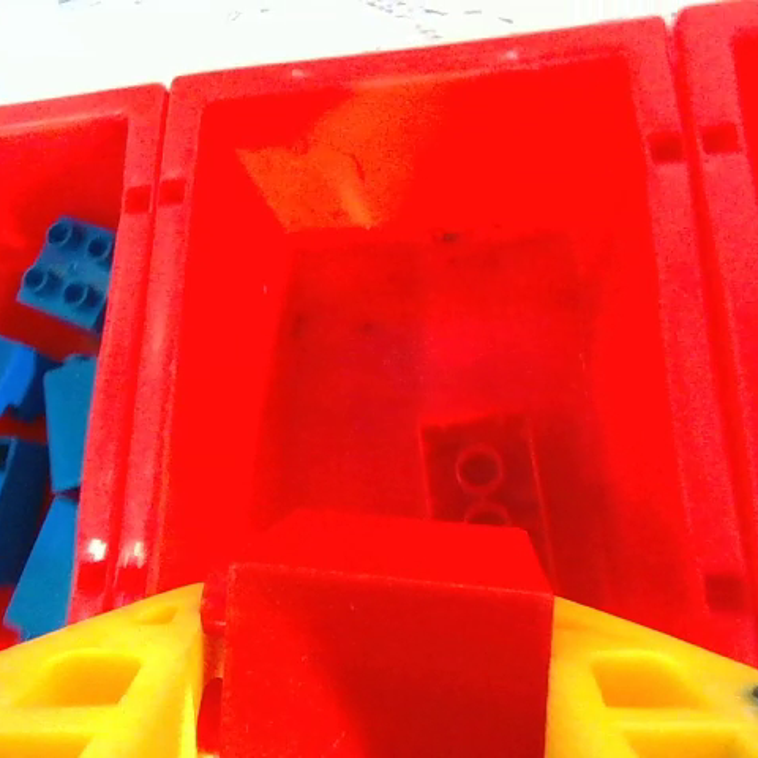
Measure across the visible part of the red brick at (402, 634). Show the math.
Real size ≈ 3.6 cm
Edges: (225, 634), (550, 634)
Size in pixels = 550 − 225 = 325 px
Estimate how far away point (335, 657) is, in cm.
7.0
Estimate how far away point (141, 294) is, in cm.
14.3
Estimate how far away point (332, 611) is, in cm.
6.9
